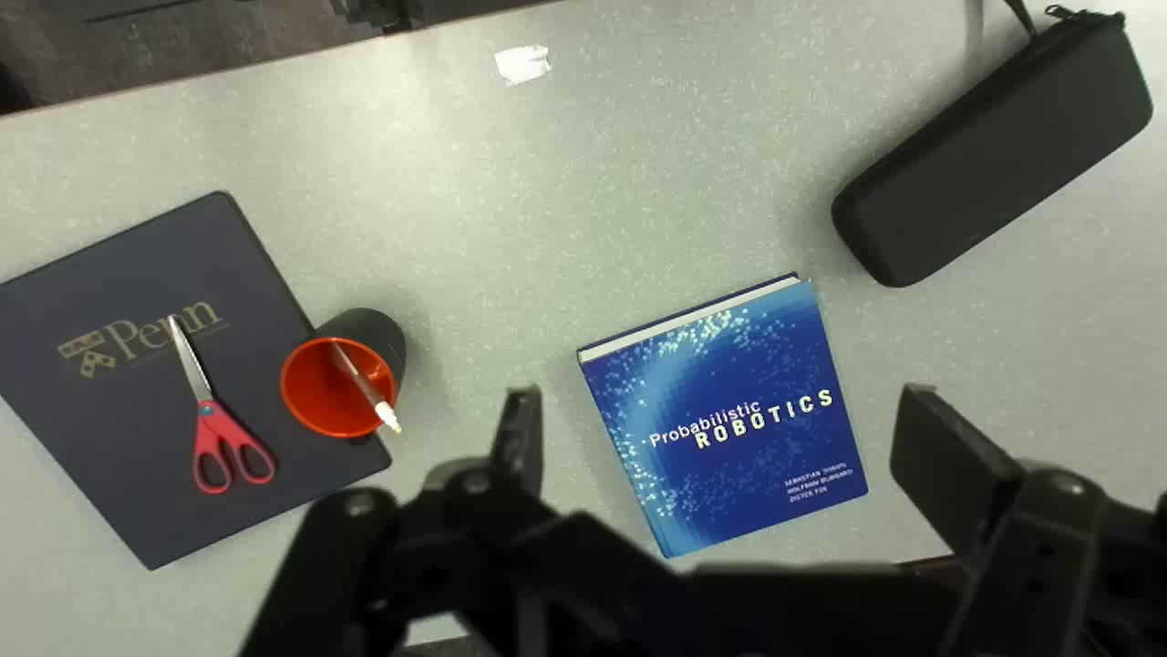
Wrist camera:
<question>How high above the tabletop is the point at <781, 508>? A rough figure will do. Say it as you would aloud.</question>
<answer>four centimetres</answer>
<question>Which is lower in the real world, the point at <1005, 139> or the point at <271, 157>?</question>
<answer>the point at <271, 157></answer>
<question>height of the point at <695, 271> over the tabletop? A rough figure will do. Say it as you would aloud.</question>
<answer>zero centimetres</answer>
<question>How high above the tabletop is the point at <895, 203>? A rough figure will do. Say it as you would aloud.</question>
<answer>five centimetres</answer>
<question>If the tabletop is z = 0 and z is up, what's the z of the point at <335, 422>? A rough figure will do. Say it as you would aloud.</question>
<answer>seven centimetres</answer>
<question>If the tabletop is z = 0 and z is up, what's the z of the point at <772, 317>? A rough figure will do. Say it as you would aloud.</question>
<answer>four centimetres</answer>
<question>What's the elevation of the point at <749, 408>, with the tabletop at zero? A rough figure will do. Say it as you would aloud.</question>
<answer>four centimetres</answer>
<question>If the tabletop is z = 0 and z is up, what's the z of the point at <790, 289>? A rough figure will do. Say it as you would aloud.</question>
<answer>four centimetres</answer>
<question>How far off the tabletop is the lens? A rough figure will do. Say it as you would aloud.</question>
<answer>fifty-six centimetres</answer>
